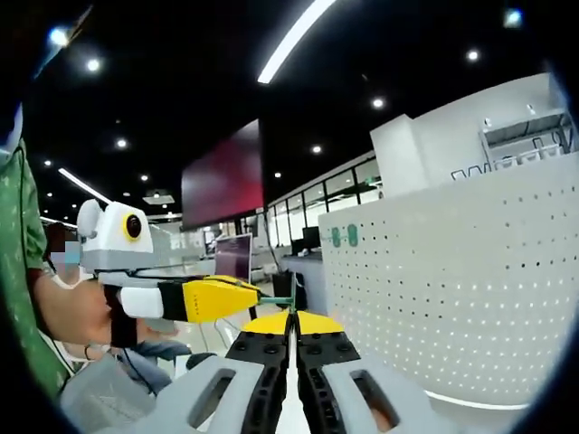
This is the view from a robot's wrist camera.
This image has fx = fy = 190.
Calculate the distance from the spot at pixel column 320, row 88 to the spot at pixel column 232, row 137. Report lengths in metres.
My estimate is 2.3m.
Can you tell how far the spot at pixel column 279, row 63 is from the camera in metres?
Depth: 1.2m.
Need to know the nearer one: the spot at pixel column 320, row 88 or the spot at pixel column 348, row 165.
The spot at pixel column 320, row 88 is nearer.
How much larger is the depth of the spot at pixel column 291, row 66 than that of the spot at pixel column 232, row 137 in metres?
Around 1.0m, I think.
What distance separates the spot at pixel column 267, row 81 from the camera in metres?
Around 1.5m.
